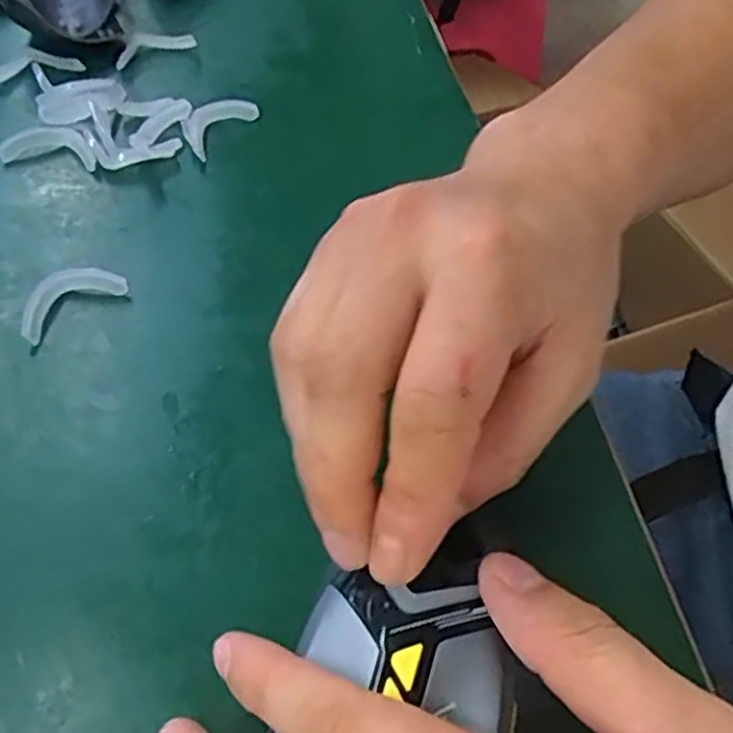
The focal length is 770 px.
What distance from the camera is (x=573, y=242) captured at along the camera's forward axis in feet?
0.751

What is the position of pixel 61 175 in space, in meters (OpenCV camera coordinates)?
(-0.145, -0.090, 0.361)

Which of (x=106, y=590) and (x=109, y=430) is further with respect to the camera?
(x=109, y=430)

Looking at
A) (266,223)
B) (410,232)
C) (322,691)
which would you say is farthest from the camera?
(266,223)

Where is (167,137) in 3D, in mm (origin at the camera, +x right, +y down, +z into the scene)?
(-99, -112, 380)

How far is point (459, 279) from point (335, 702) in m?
0.110

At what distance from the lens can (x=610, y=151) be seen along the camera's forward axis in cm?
27.0

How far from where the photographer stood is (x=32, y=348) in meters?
0.299

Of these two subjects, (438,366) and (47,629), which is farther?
(47,629)

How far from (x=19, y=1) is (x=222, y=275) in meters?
0.196

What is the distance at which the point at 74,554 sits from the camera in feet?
0.820

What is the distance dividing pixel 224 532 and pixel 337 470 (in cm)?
7.3

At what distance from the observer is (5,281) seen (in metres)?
0.317

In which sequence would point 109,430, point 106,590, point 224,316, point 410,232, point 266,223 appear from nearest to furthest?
1. point 410,232
2. point 106,590
3. point 109,430
4. point 224,316
5. point 266,223

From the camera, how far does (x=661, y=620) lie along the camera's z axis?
34.5 centimetres

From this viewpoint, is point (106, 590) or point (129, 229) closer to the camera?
point (106, 590)

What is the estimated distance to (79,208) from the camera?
351 mm

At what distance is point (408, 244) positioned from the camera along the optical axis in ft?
0.696

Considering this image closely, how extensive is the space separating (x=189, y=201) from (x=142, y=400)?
0.114 metres

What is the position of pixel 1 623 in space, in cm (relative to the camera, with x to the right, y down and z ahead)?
(-11.6, 8.2, 23.3)

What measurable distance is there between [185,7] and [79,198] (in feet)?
0.545

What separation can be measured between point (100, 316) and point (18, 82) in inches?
6.75

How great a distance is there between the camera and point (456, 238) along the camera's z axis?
0.208 m
